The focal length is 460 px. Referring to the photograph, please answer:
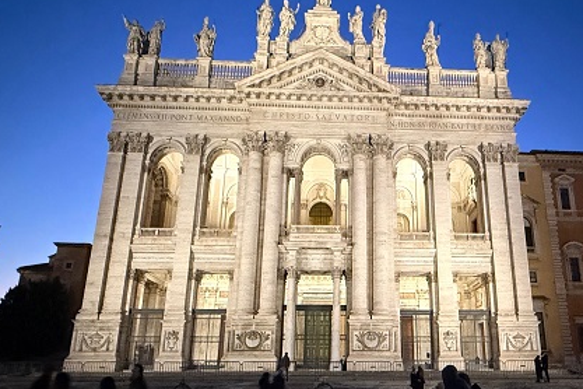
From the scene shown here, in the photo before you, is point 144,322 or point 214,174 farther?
point 214,174

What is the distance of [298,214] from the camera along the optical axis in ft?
94.2

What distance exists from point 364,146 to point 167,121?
12364 millimetres

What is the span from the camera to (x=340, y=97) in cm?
2928

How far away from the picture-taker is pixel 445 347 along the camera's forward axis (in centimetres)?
2446

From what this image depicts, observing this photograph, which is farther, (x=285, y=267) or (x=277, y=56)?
(x=277, y=56)

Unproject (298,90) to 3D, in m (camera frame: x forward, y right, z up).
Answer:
(29.47, 0.59, 6.46)

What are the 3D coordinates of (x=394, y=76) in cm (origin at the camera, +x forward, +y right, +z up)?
(3139, 717, 809)

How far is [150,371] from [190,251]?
22.0 ft

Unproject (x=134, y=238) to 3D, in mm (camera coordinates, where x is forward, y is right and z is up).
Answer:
(28568, -8815, -2587)

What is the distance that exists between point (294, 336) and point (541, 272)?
54.4 feet

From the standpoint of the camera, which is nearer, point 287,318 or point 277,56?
point 287,318

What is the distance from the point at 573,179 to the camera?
30.0m

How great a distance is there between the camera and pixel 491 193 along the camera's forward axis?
27.7 metres

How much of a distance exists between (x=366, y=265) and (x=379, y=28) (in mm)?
16858

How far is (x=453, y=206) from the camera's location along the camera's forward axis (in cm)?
3376

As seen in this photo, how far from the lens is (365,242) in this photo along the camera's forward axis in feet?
87.3

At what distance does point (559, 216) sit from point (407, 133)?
12.1 metres

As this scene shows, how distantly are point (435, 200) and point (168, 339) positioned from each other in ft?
56.1

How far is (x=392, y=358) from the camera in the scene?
931 inches

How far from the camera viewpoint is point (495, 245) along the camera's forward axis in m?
26.5
